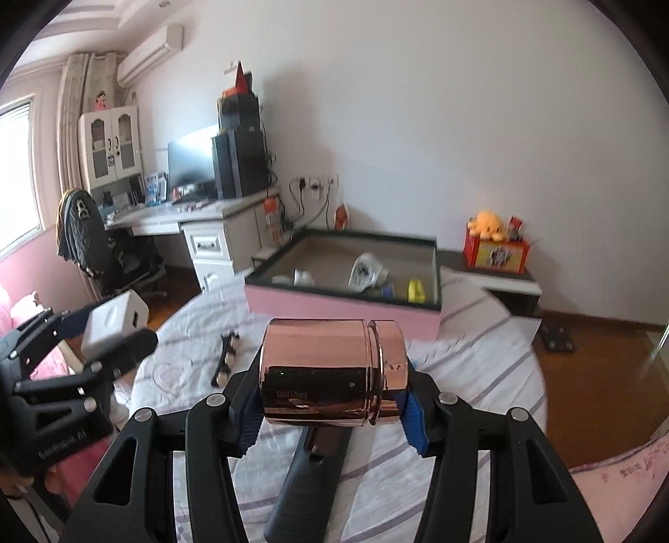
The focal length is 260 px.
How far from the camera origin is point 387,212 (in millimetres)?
1356

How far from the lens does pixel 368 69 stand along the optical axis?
0.984 m

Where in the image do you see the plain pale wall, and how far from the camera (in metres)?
[418, 125], 1.076 metres

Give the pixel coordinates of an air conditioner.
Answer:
(151, 52)

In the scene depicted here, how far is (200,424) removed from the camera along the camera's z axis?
2.38 inches

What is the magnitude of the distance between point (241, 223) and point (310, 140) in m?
0.609

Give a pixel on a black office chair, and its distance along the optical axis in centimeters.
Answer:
[109, 251], 120.0 centimeters

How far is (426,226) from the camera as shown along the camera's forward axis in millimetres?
1324

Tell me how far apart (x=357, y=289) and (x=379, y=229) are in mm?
1083

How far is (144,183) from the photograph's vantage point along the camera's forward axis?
177.0 cm

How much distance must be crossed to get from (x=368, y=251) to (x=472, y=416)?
0.478 meters

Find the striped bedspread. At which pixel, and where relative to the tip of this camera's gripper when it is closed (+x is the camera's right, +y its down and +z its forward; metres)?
[460, 368], offset (0.152, 0.059, 0.134)

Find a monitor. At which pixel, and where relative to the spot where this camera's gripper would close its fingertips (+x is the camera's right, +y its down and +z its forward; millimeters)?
[190, 161], offset (-917, -861, 1250)

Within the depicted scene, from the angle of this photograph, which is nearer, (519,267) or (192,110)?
(519,267)

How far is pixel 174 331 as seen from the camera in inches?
13.54

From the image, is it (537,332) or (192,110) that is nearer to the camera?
(537,332)

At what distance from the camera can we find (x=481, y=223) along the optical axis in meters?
1.056

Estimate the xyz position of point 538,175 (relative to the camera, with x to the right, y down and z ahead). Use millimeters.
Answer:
(1138, -605, 957)

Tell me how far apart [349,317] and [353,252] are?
0.768 feet

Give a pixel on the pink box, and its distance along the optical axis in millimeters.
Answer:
[343, 307], 330 millimeters

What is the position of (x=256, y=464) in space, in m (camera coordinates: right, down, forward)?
(-0.064, 0.157, 0.181)

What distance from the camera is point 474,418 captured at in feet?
0.203

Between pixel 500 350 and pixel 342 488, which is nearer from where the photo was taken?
pixel 342 488
